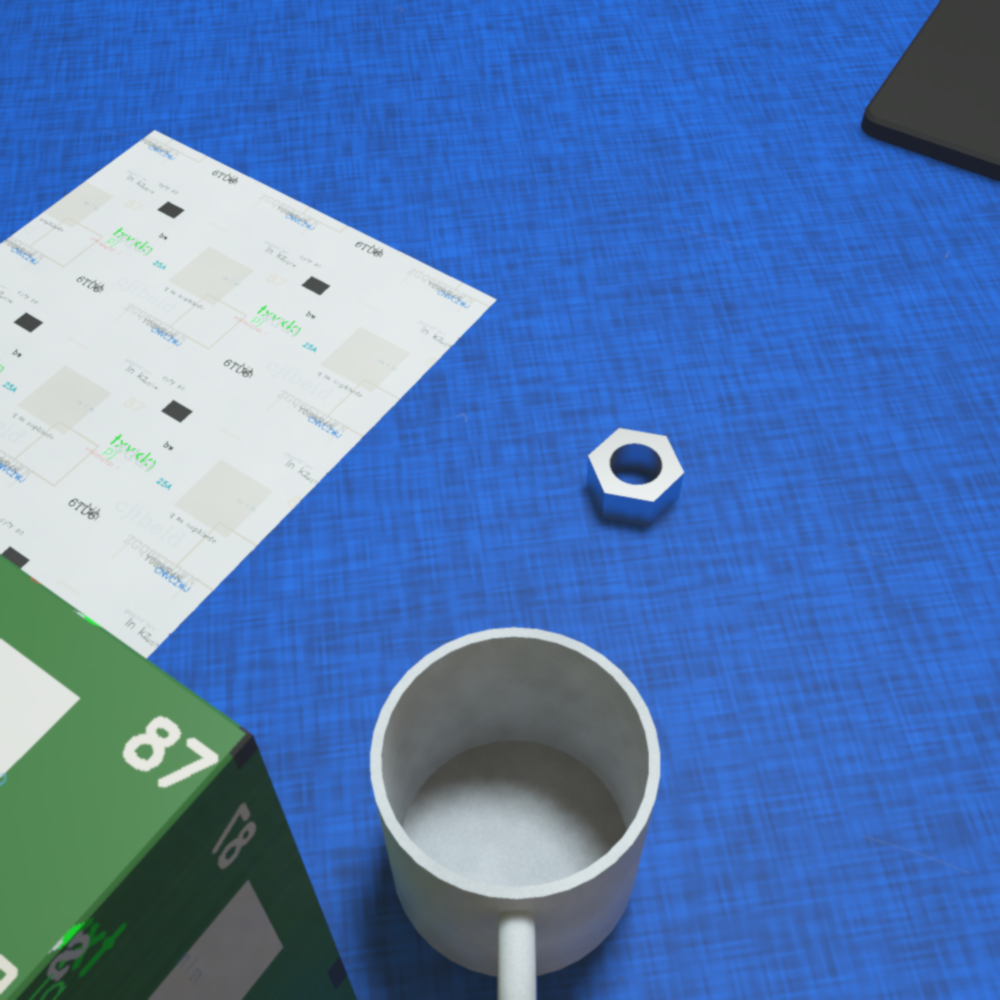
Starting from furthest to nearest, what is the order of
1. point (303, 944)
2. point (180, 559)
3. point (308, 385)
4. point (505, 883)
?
point (308, 385), point (180, 559), point (505, 883), point (303, 944)

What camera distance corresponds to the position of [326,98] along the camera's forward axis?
630mm

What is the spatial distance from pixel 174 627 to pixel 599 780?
164 mm

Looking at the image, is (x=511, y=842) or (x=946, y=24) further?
(x=946, y=24)

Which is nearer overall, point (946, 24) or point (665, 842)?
point (665, 842)

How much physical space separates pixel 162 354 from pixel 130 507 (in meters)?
0.08

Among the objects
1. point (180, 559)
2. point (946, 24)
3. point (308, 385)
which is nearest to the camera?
point (180, 559)

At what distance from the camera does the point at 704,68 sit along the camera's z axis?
2.111 feet

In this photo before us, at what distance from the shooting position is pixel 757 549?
46.5cm

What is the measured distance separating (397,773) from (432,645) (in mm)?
78

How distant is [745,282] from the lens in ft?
1.80

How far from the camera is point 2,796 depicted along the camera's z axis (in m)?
0.20

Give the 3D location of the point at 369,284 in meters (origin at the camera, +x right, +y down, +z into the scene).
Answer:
(-0.059, -0.097, 0.550)

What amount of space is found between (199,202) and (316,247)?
0.07 metres

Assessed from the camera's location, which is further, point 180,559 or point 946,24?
point 946,24

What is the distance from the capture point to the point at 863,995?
37.0 centimetres

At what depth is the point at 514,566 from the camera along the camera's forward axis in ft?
1.51

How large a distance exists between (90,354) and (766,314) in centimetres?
29.4

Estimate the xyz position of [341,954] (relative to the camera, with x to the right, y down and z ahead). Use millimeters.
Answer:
(-49, 141, 378)

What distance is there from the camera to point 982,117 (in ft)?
1.97

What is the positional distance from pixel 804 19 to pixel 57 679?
1.947 feet

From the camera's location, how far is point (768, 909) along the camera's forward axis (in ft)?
1.27

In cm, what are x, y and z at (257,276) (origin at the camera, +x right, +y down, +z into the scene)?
(-11.0, -10.1, 55.3)
